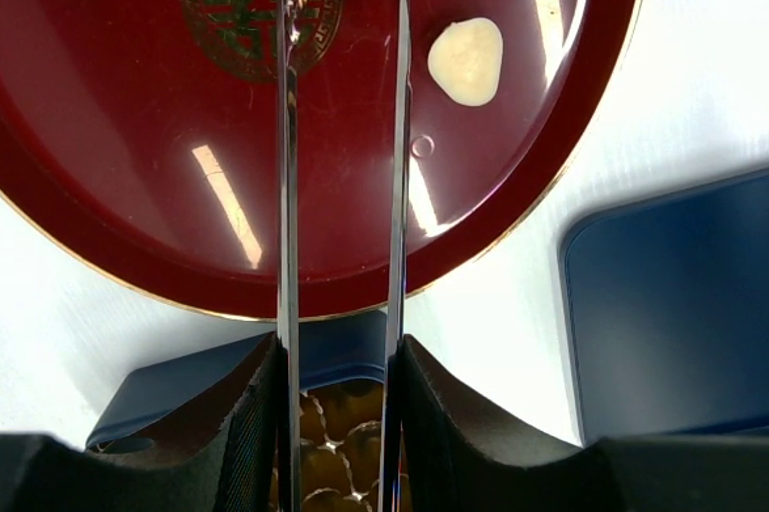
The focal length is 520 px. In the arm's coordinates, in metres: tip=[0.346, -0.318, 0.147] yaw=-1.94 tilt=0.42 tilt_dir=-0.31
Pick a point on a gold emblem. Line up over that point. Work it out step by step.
Gold emblem: at (228, 0)
Going straight down, the gripper lands at: (348, 208)
Error right in the picture ≈ -0.051 m
Error up in the picture ≈ 0.094 m
Picture right, in the arm's axes = (cos(yaw), sin(yaw)) = (cos(-1.94), sin(-1.94)) = (-0.361, -0.933)
Picture up, in the arm's axes = (-sin(yaw), cos(yaw)) = (0.933, -0.361)
Move = error right × picture right + error up × picture up = -0.051 × (-0.361, -0.933) + 0.094 × (0.933, -0.361) = (0.106, 0.014) m
Goal = tip + move = (0.346, -0.318) + (0.106, 0.014) = (0.452, -0.304) m
Length of the move = √(0.106² + 0.014²) = 0.107 m
Lined up before moving (within 0.02 m)? 0.107 ≥ 0.02, so no
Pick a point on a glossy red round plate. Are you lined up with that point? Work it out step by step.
Glossy red round plate: at (109, 98)
Going straight down, the gripper lands at: (348, 208)
Error right in the picture ≈ -0.113 m
Error up in the picture ≈ 0.053 m
Picture right, in the arm's axes = (cos(yaw), sin(yaw)) = (cos(-1.94), sin(-1.94)) = (-0.361, -0.933)
Picture up, in the arm's axes = (-sin(yaw), cos(yaw)) = (0.933, -0.361)
Move = error right × picture right + error up × picture up = -0.113 × (-0.361, -0.933) + 0.053 × (0.933, -0.361) = (0.090, 0.086) m
Goal = tip + move = (0.346, -0.318) + (0.090, 0.086) = (0.436, -0.232) m
Length of the move = √(0.090² + 0.086²) = 0.124 m
Lined up (within 0.02 m)? 0.124 ≥ 0.02, so no
